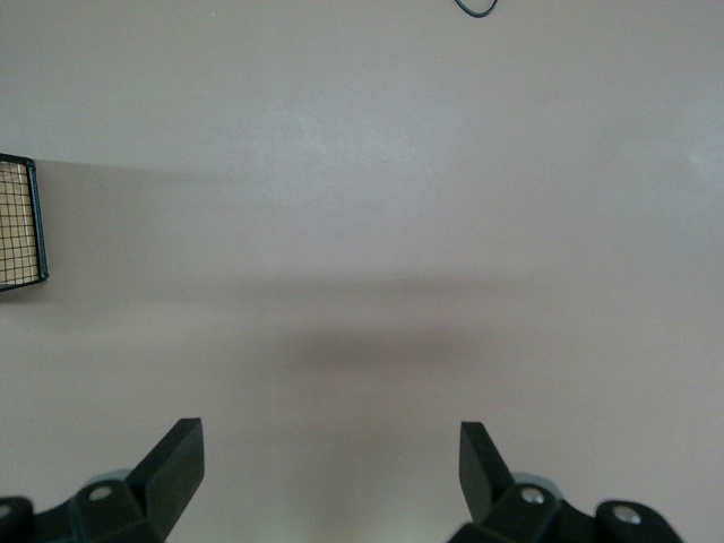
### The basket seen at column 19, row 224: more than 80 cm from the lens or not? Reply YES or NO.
NO

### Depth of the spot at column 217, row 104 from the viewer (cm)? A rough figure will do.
roughly 55 cm

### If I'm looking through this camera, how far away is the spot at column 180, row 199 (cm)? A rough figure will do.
roughly 57 cm

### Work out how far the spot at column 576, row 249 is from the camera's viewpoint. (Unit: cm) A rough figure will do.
roughly 59 cm

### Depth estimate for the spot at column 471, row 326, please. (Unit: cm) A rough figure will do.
roughly 60 cm

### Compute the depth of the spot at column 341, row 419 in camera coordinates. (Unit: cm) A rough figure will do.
roughly 61 cm

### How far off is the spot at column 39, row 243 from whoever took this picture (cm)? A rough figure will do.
roughly 56 cm

